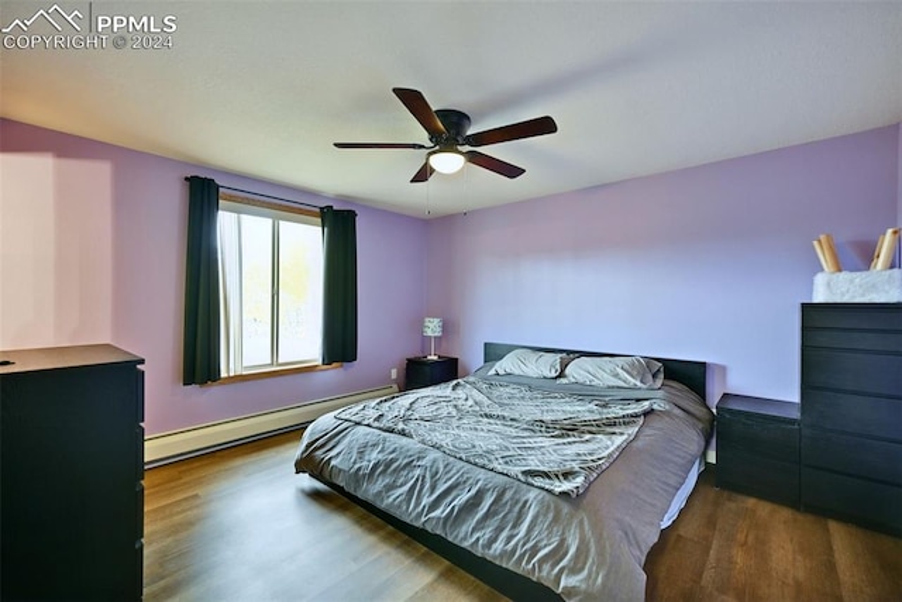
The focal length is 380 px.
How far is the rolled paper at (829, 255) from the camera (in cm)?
244.5
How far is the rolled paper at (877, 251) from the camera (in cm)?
234.4
